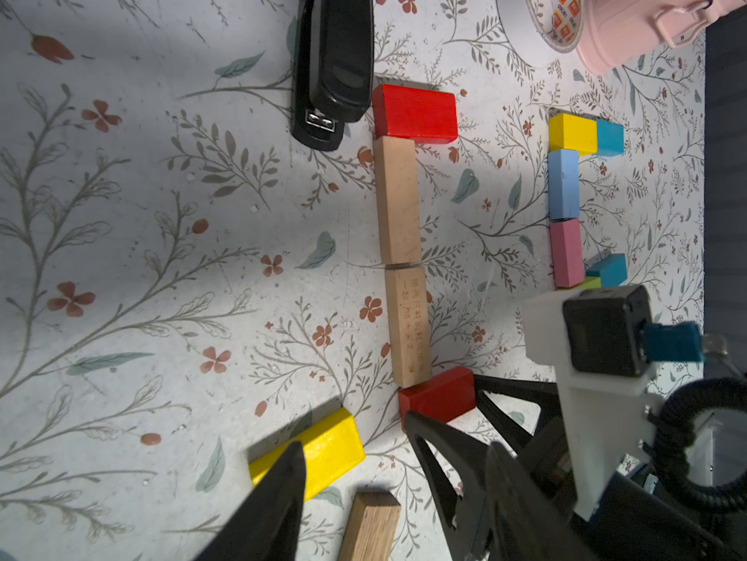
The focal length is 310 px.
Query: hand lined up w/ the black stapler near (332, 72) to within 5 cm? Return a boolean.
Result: False
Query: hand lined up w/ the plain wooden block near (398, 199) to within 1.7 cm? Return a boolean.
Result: False
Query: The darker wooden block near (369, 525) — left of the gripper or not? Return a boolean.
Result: True
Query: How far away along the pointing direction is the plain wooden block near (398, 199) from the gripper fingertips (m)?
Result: 0.139 m.
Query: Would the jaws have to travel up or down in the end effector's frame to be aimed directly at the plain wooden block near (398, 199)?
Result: Up.
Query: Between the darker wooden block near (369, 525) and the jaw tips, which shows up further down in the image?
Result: The darker wooden block near (369, 525).
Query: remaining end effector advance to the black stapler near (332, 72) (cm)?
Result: 10.6 cm.
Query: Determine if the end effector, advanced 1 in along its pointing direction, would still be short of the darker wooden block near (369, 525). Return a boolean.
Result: True
